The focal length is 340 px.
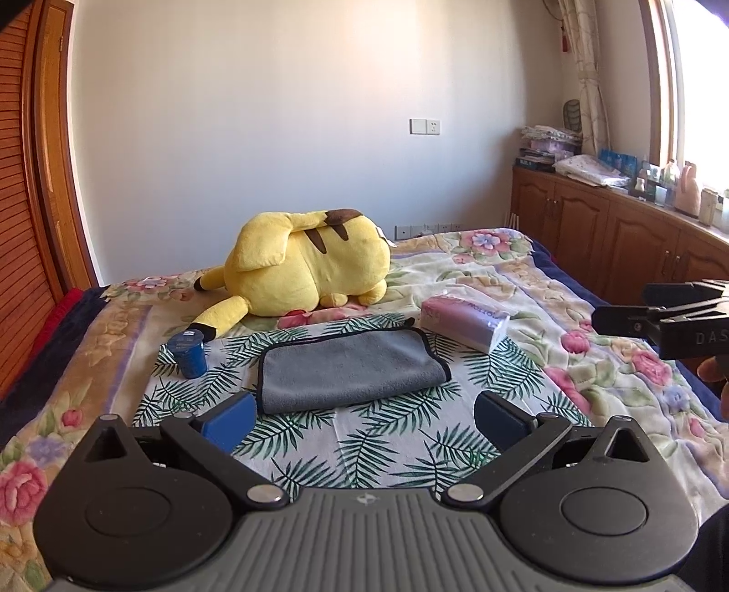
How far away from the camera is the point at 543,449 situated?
73 mm

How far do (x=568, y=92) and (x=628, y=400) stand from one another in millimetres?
2014

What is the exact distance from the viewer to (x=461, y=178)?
69.24 inches

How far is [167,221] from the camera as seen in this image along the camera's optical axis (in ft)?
4.94

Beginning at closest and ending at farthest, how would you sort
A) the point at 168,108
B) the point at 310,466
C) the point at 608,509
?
the point at 608,509, the point at 310,466, the point at 168,108

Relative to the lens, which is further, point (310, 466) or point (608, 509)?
point (310, 466)

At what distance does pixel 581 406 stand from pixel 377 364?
13.95 inches

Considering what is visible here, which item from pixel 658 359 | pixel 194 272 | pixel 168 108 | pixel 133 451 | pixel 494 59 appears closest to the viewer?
pixel 133 451

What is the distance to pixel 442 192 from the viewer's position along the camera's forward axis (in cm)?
178.1

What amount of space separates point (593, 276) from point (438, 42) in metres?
1.44

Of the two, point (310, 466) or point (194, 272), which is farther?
point (194, 272)

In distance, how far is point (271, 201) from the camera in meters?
1.61

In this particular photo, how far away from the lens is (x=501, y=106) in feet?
5.16

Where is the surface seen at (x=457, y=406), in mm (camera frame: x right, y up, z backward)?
(130, -134, -475)

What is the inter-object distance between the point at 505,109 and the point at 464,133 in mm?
329

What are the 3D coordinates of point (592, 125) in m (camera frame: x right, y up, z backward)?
(1.195, 1.019, -1.302)

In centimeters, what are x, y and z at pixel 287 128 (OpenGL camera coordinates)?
(-39.7, 91.5, -144.3)

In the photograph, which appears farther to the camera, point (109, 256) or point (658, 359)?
point (109, 256)

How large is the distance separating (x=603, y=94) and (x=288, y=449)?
2.15 metres

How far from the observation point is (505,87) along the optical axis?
4.972 ft

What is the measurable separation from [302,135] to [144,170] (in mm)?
845

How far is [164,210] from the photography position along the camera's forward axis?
147.3 centimetres

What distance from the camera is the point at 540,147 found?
5.054 ft
